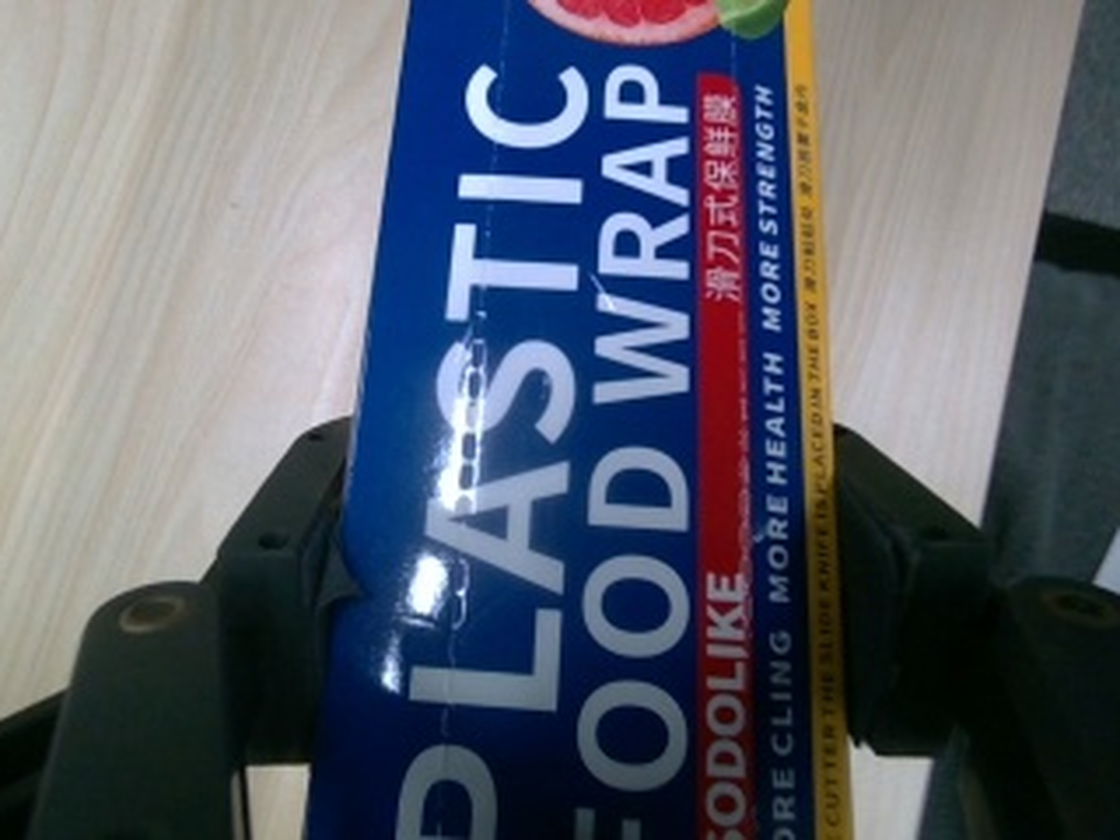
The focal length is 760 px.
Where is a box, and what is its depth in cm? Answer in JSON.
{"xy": [586, 677], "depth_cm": 7.5}
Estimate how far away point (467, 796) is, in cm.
7.3
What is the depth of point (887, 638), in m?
0.072
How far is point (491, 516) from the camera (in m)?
0.080
